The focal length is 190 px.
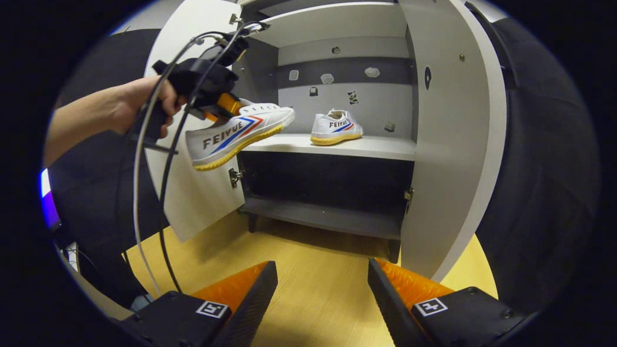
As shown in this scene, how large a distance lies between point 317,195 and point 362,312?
411 millimetres

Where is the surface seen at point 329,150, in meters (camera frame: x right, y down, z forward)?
(0.043, -0.054, 0.385)

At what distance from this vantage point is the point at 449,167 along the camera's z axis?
148 millimetres

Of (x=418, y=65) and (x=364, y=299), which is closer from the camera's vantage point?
(x=418, y=65)

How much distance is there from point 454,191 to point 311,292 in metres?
0.38

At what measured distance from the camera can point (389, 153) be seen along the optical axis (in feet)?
1.10

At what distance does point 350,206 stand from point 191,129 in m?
0.47

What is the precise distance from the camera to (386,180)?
0.62 m

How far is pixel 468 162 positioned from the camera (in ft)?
0.35

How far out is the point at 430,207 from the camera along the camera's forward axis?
196mm

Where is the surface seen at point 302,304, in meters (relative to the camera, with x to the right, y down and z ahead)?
(-0.020, 0.321, 0.312)

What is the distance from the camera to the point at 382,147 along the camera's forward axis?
0.38 meters

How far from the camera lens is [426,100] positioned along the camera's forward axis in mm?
222

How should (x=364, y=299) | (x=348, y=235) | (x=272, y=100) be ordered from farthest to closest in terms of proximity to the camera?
(x=272, y=100) > (x=348, y=235) > (x=364, y=299)

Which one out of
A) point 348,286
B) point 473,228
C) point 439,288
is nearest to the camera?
point 439,288

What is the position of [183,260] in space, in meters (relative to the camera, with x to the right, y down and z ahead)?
(-0.398, 0.297, 0.422)

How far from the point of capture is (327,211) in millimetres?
495

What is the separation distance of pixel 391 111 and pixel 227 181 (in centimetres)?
55.5

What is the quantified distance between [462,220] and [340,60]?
656mm

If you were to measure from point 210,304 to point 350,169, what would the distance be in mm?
636

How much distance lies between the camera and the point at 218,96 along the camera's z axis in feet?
0.62

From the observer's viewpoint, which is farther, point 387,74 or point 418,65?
point 387,74

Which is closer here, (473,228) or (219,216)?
(473,228)
